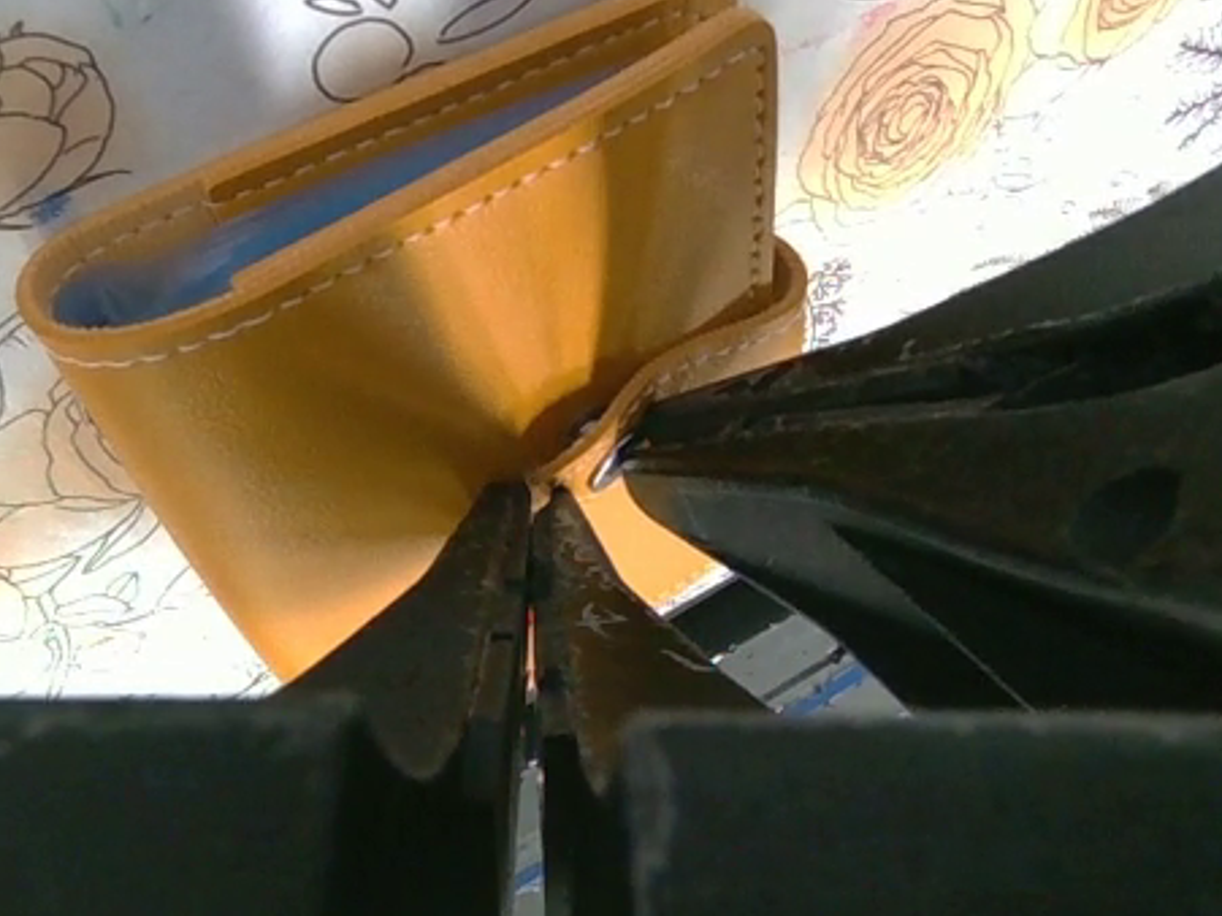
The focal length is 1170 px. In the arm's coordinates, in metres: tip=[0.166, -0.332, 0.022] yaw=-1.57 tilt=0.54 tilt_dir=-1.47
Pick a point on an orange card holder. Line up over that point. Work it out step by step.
Orange card holder: pixel (445, 280)
Going straight down, the gripper lands at: (471, 430)
Gap right in the image ~ -0.010 m
Gap up in the image ~ 0.047 m
Image right, in the arm's axes = (cos(yaw), sin(yaw)) = (cos(-1.57), sin(-1.57)) = (0.001, -1.000)
Image up, in the arm's axes = (-sin(yaw), cos(yaw)) = (1.000, 0.001)
Move = gap right * image right + gap up * image up = -0.010 * (0.001, -1.000) + 0.047 * (1.000, 0.001) = (0.047, 0.010) m
New position = tip + move = (0.166, -0.332) + (0.047, 0.010) = (0.213, -0.322) m
Length of the move = sqrt(0.047**2 + 0.010**2) = 0.048 m
Lined up already (within 0.02 m)? 0.048 >= 0.02, so no
